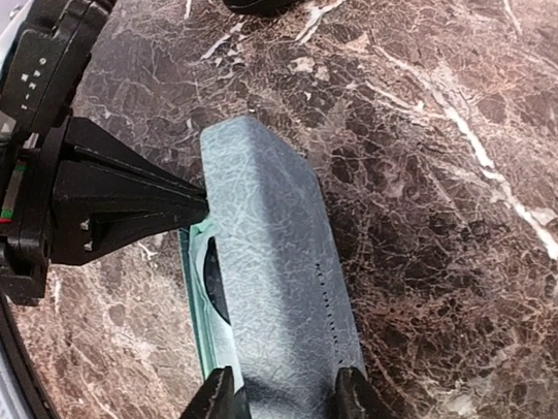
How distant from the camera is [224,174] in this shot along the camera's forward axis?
10.3 cm

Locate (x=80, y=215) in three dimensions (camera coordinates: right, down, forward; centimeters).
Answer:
(-8.5, 0.3, 13.6)

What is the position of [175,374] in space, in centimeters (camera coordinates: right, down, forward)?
(-6.2, 9.9, 19.1)

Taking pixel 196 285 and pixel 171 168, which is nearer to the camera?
pixel 196 285

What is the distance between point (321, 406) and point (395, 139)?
13.1cm

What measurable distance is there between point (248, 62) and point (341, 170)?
0.099 m

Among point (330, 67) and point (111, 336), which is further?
point (111, 336)

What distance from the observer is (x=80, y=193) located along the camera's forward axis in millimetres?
129

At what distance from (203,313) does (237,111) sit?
0.121m

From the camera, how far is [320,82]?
0.193 m

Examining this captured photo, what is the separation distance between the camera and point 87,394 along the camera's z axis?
216 millimetres

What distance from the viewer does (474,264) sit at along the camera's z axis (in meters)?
0.144

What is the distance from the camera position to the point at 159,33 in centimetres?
26.1

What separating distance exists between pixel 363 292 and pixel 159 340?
0.415 ft

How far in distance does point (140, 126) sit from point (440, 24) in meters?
0.213

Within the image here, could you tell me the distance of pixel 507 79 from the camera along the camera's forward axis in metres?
0.152

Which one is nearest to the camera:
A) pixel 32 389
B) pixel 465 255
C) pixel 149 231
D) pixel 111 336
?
pixel 465 255

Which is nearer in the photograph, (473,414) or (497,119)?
(473,414)

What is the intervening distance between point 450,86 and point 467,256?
0.290 ft

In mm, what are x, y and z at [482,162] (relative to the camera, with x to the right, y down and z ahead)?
(98, -22, 151)

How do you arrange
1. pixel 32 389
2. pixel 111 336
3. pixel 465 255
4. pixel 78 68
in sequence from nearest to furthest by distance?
pixel 78 68, pixel 465 255, pixel 111 336, pixel 32 389

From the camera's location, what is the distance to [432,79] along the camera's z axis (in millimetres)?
168

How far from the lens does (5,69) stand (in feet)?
0.255
